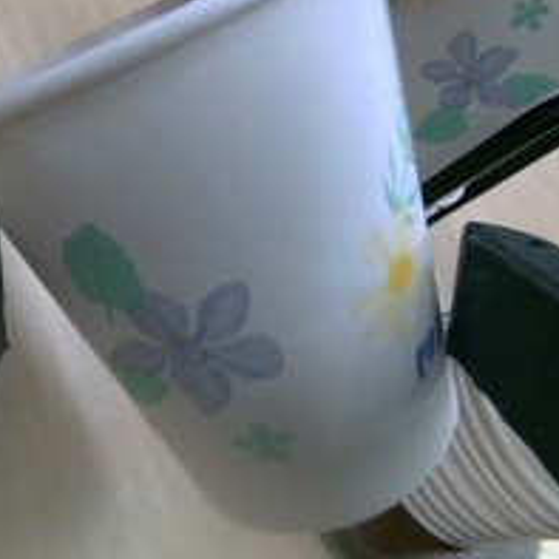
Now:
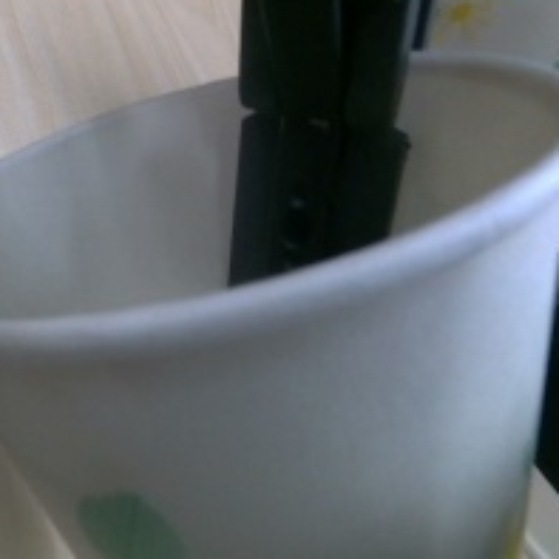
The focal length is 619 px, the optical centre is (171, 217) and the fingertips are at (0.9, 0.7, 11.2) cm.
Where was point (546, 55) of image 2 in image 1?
[501, 12]
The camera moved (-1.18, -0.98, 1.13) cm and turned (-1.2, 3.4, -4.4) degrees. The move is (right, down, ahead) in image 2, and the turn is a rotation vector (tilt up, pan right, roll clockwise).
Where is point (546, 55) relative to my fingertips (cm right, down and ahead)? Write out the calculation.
Same point in image 1: (501, 12)
Lens distortion: small
Corrected for the turn = (501, 12) rotated by (1.2, -3.4, 4.4) degrees = (472, 28)
Disparity in x = 472 - 546 = -74 px
Pixels from centre = 472 - 171 = 301 px
Depth = (focal length * move right - pixels from centre * move ahead) / disparity = (619 * (-1.18) - 301 * 1.13) / (-74) = (-730.42 - 340.13) / (-74) = -1070.55 / (-74) = 14.5 cm
Right of the camera = (x - centre x) * depth / focal length = (546 - 171) * 14.5 / 619 = 8.8 cm
Down from the camera = (y - centre y) * depth / focal length = (55 - 217) * 14.5 / 619 = -3.8 cm
From the fingertips = (right, down, depth) - fingertips = (8.8, -3.8, 14.5) - (0.9, 0.7, 11.2) = (7.9, -4.5, 3.3) cm
Between the fingers? no
